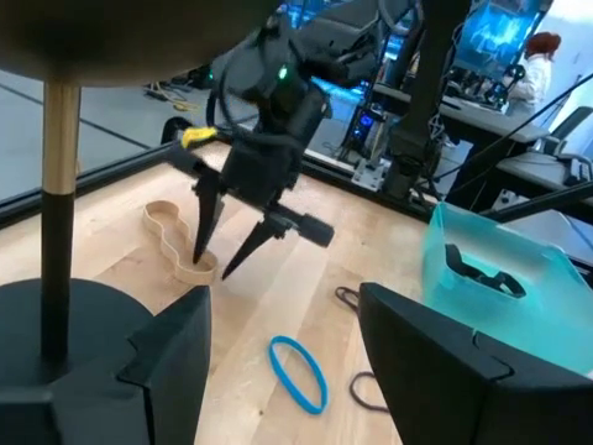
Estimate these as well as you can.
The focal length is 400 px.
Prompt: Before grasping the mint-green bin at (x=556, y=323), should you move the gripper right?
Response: yes

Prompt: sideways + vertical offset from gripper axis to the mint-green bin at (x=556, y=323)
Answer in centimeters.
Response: 30.7 cm right, then 17.6 cm down.

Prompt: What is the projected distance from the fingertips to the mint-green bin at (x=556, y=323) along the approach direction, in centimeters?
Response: 25.2 cm forward.

